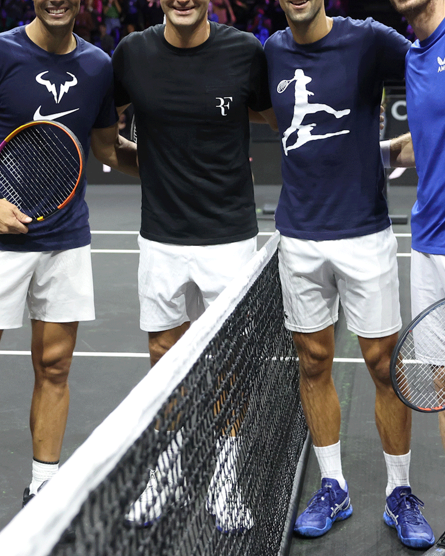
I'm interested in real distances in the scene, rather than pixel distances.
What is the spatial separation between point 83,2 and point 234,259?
1186 cm

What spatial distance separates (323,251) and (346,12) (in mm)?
11575

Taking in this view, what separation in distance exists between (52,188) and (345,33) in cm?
116

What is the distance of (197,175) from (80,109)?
480 millimetres

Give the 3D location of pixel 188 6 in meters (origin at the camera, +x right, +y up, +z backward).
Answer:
(-0.12, 0.92, -2.64)

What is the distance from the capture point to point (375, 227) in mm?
2750

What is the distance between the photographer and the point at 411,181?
34.9 ft

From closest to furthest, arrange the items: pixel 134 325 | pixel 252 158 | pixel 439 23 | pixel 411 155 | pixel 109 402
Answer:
1. pixel 439 23
2. pixel 411 155
3. pixel 109 402
4. pixel 134 325
5. pixel 252 158

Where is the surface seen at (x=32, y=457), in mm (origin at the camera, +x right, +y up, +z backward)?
(-792, -749, -3332)

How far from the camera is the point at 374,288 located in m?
2.75

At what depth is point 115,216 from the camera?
8.87m

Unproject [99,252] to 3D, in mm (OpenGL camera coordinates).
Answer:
(-1116, 230, -7191)

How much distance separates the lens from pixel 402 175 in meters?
10.7

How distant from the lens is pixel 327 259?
8.98 feet

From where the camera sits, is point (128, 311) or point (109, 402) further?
point (128, 311)

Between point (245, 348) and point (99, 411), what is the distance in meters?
1.85

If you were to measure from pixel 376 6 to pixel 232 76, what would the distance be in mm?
11569

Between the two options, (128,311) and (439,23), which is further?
(128,311)

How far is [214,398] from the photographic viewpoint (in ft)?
5.94

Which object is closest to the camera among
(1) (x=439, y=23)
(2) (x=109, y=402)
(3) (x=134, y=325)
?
(1) (x=439, y=23)

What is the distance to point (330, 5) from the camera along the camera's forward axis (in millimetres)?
13275

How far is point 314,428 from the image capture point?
2930 mm

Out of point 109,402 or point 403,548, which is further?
point 109,402
